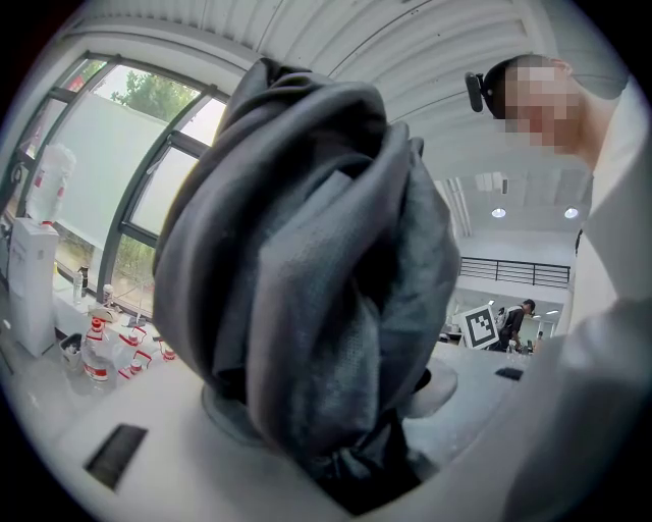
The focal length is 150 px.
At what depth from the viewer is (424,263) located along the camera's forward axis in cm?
7.9

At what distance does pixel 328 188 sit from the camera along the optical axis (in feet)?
0.224

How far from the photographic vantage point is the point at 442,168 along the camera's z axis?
1.267 meters

